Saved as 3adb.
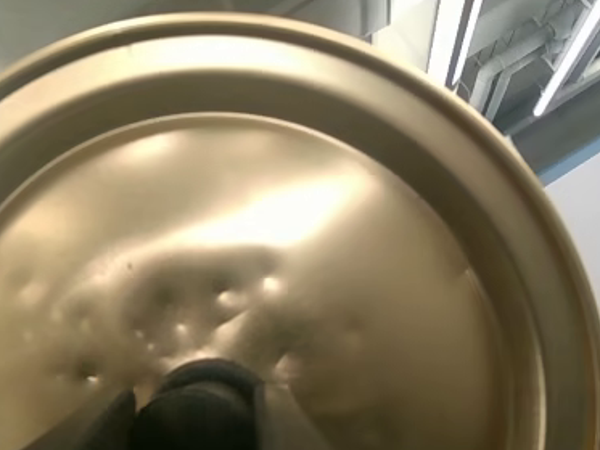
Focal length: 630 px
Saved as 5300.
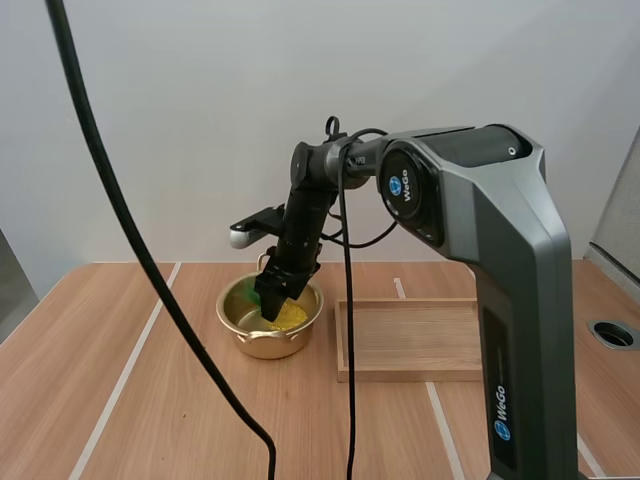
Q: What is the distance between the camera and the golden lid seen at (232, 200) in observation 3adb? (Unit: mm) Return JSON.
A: {"value_mm": 147}
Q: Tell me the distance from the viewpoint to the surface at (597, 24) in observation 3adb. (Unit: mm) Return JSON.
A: {"value_mm": 3819}
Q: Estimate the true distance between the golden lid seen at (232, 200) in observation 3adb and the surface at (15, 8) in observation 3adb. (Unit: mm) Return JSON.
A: {"value_mm": 2022}
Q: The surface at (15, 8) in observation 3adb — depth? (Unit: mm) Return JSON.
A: {"value_mm": 1875}
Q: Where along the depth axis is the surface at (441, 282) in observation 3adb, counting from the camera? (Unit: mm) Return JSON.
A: {"value_mm": 147}
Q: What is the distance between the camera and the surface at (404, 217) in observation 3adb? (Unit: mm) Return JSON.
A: {"value_mm": 148}
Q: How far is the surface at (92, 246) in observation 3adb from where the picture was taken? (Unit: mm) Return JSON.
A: {"value_mm": 144}
